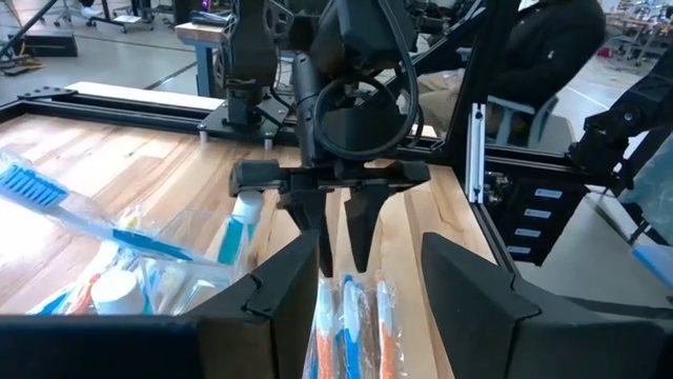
Compute the depth of the point at (614, 211) in camera coordinates.
(A) 220 centimeters
(B) 113 centimeters
(C) 428 centimeters
A
So how much further back is the point at (604, 202) than the point at (405, 221), then?
(A) 188 centimeters
(B) 301 centimeters
A
Looking at this photo, what's the depth of the point at (40, 297)?
(A) 8 centimeters
(B) 15 centimeters
(C) 29 centimeters
(D) 54 centimeters
C
Depth of the point at (375, 144) from the viewer?
(A) 26 centimeters
(B) 15 centimeters
(C) 45 centimeters
(D) 79 centimeters
A
Is the distance from the camera to the point at (48, 292) smaller than the distance from the camera to the point at (219, 226)?
(A) Yes
(B) No
A
how far is it the point at (375, 144) to the point at (48, 292)
(A) 61 centimeters
(B) 15 centimeters
(C) 31 centimeters
C
